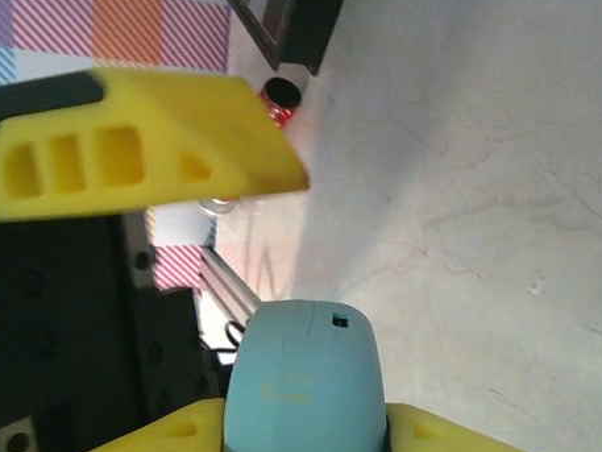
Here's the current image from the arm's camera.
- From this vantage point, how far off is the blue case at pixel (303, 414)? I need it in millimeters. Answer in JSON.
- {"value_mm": 75}
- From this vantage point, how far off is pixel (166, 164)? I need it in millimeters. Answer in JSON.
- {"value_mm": 88}
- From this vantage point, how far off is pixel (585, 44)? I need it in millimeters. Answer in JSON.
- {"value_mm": 249}
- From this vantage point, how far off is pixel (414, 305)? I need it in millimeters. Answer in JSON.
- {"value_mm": 364}
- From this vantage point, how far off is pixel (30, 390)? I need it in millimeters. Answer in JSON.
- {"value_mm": 130}
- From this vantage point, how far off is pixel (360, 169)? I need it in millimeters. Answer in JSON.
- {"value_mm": 418}
